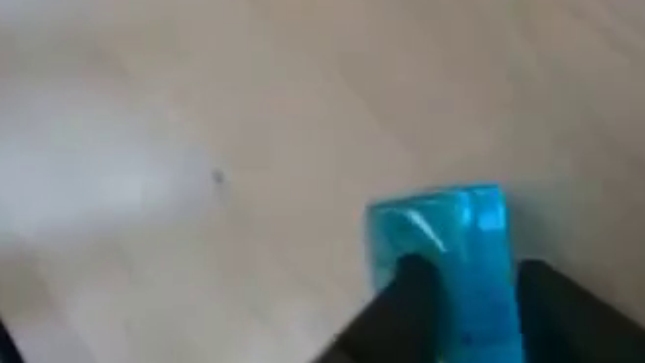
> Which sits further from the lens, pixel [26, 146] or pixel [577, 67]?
pixel [26, 146]
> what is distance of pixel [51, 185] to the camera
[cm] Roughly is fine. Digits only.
22
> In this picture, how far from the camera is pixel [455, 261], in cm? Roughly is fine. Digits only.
10
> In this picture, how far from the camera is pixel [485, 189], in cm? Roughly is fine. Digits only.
11
